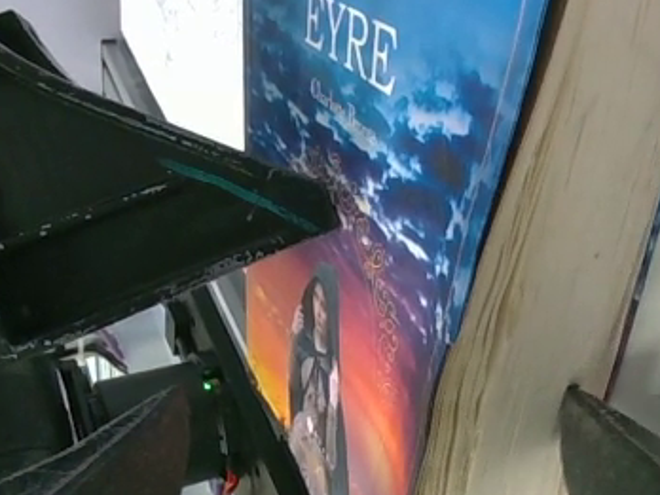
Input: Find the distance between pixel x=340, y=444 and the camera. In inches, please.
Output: I'd say 7.8 in.
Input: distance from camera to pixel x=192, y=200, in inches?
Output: Somewhere near 7.0 in.
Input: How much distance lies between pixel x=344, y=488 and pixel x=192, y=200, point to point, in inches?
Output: Somewhere around 3.4 in.
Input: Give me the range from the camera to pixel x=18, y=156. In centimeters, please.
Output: Maybe 17.0 cm.
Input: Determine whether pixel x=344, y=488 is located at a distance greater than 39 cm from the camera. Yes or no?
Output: no
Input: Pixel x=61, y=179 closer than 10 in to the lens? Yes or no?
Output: yes
